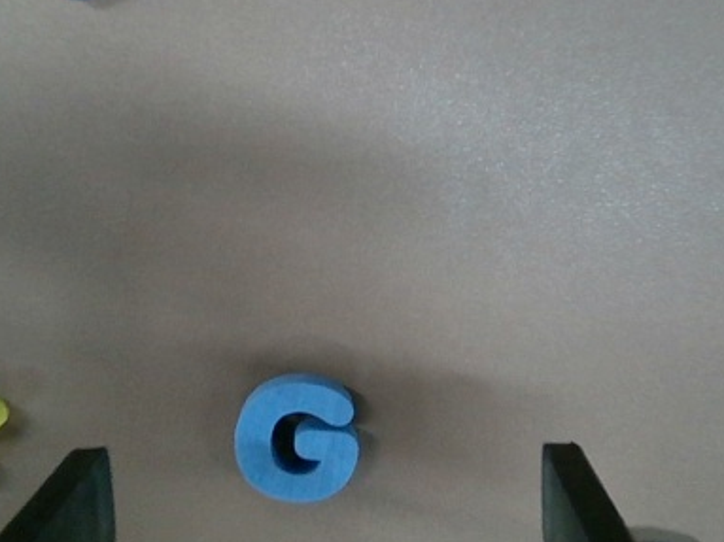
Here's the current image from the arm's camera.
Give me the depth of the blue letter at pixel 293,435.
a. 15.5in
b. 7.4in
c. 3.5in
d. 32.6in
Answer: b
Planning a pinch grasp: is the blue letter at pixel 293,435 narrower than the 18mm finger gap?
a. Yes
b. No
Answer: b
